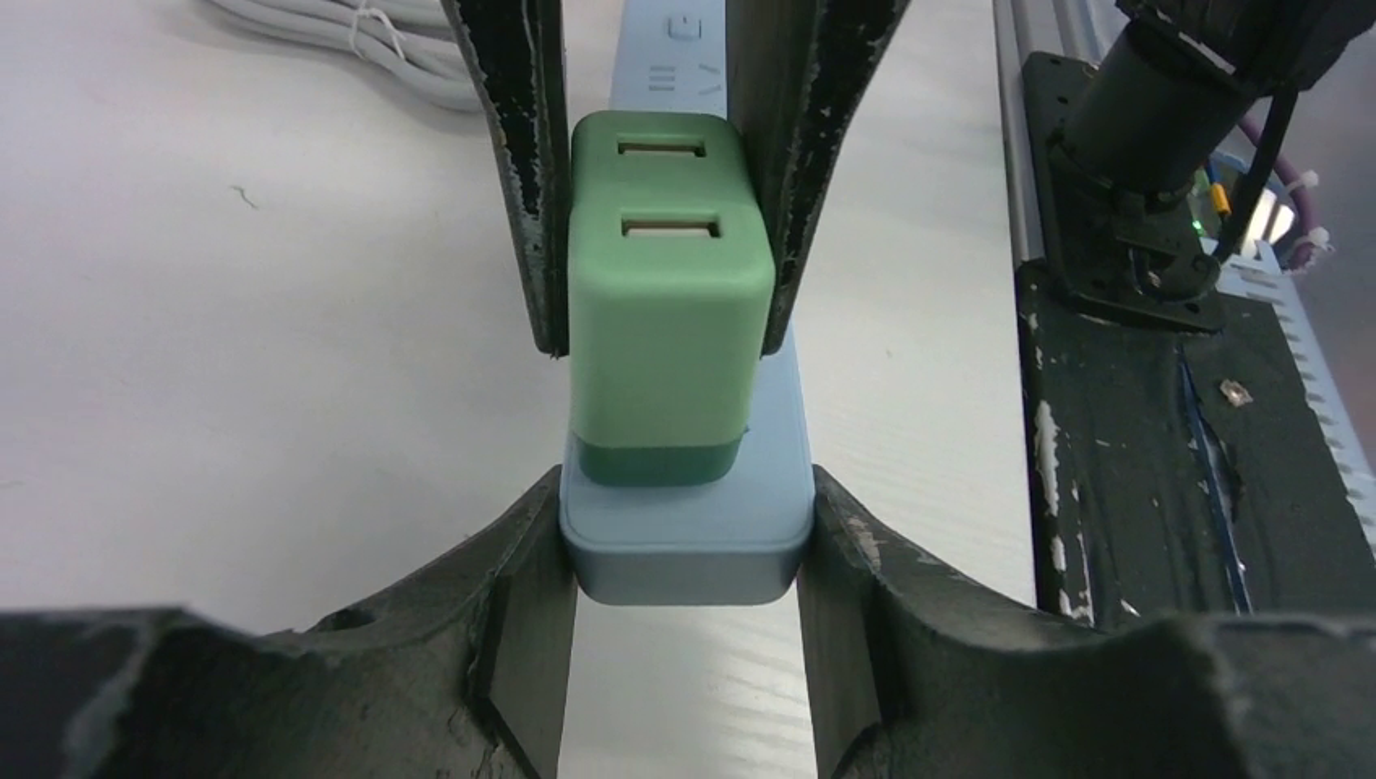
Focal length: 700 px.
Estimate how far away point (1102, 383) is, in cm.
26.9
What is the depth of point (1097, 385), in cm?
26.8
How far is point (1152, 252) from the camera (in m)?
0.297
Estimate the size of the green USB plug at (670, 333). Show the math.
True size: about 5.7 cm
Opposite edges: (670, 114), (670, 484)
Apparent size = 484 - 114 = 370 px
